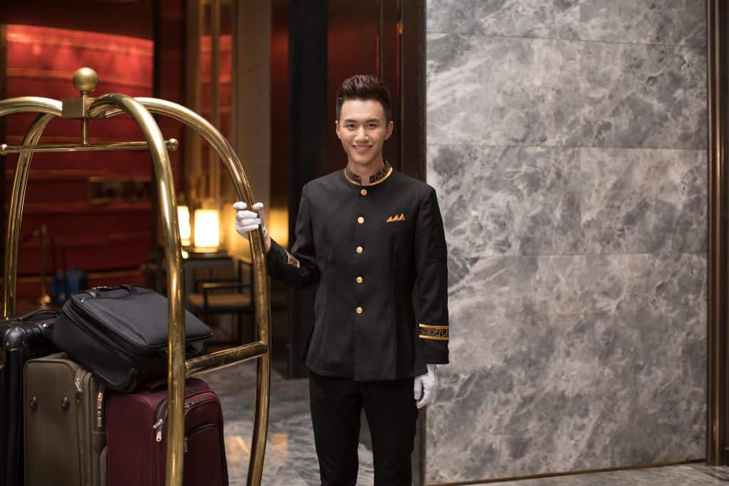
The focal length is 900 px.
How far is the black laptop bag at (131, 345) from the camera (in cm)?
220.5
